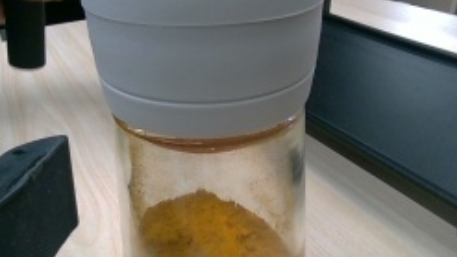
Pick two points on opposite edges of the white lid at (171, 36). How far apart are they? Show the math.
Real size: about 5.6 cm
Edges: (91, 36), (319, 36)
Size in pixels = 319 - 91 = 228 px
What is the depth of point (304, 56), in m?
0.10
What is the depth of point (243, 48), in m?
0.09
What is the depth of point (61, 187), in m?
0.09
